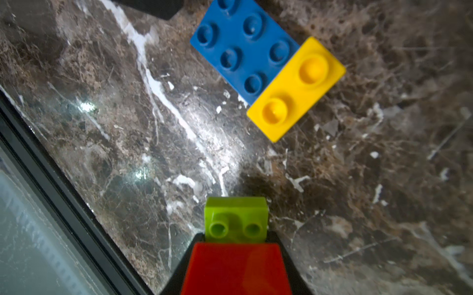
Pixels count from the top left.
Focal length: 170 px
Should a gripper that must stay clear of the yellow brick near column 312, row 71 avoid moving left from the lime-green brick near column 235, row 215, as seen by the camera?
no
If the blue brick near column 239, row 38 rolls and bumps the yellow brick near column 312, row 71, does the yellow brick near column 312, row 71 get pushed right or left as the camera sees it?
right
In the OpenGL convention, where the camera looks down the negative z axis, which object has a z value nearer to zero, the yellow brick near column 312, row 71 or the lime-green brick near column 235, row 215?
the yellow brick
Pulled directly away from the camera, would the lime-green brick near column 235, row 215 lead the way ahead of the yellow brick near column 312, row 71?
yes
